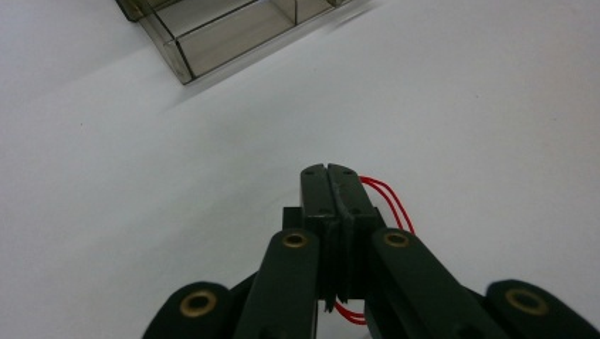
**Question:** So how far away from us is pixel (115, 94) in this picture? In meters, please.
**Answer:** Somewhere near 0.175 meters.

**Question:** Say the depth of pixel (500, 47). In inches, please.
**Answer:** About 7.6 inches from the camera.

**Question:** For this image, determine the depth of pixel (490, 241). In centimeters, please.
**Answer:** It's about 14.1 centimeters away.

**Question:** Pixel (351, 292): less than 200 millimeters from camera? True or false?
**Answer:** true

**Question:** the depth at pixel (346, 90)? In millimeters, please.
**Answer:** Close to 177 millimeters.

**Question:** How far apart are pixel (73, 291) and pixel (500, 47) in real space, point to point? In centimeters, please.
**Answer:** Best guess: 26.5 centimeters.

